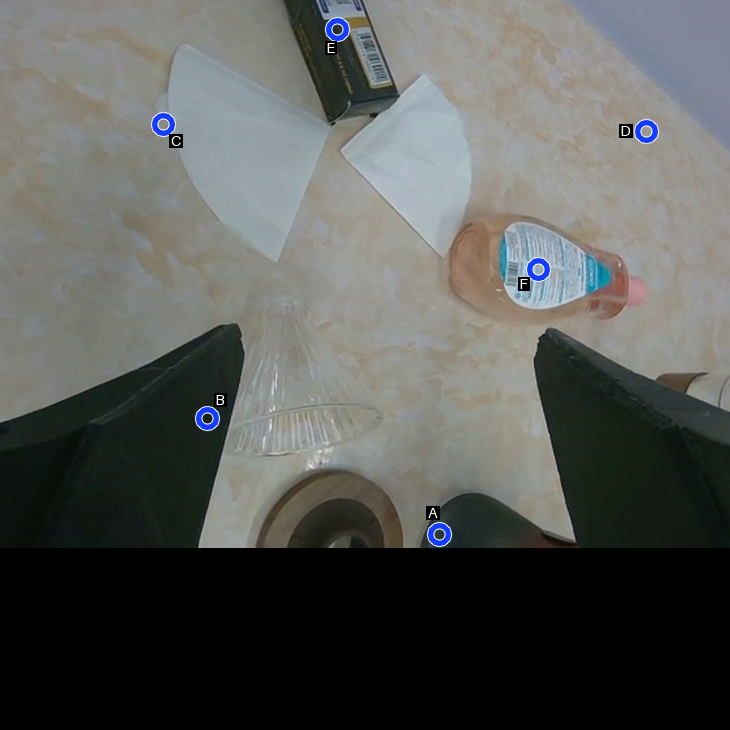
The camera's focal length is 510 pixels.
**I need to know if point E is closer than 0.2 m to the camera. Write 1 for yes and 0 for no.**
0

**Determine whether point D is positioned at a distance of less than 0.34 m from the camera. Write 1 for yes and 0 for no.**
0

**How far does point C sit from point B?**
0.26 m

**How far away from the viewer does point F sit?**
0.39 m

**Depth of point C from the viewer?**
0.33 m

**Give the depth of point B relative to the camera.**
0.12 m

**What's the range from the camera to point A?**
0.35 m

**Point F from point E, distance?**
0.23 m

